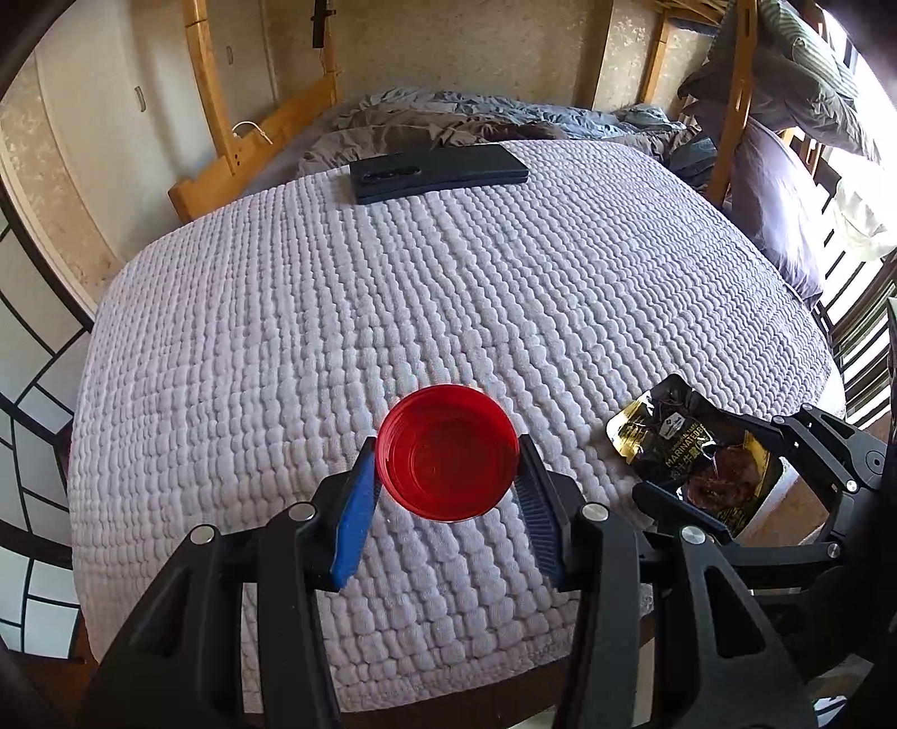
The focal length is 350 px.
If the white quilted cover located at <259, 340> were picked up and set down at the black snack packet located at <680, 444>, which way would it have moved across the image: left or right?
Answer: right
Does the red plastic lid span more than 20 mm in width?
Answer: yes
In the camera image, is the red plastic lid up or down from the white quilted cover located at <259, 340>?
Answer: down
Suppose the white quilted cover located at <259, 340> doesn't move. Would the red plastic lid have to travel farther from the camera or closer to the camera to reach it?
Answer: farther
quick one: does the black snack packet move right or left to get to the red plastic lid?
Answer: left
